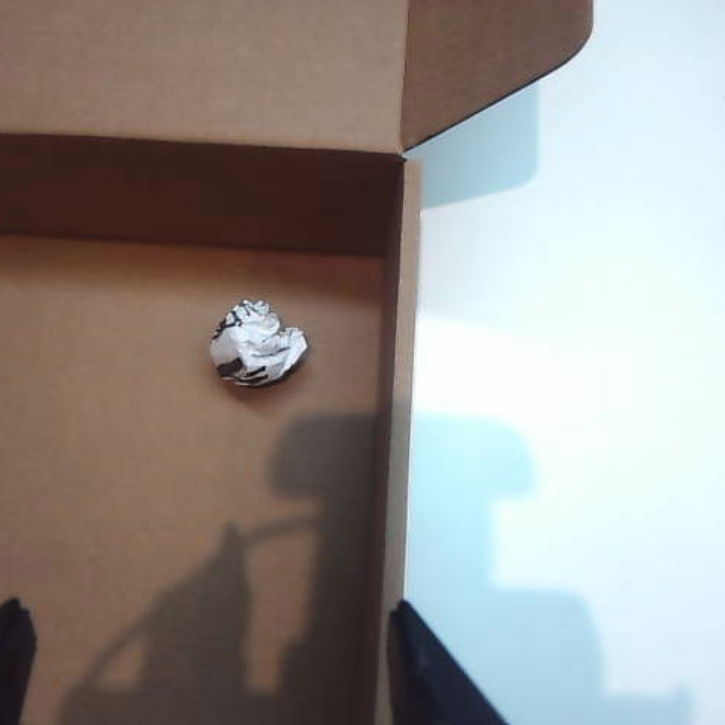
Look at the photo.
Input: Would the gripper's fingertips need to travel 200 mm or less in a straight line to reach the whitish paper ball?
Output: yes
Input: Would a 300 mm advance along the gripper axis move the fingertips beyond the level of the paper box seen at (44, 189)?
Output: yes
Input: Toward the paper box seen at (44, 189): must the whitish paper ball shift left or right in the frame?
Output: left
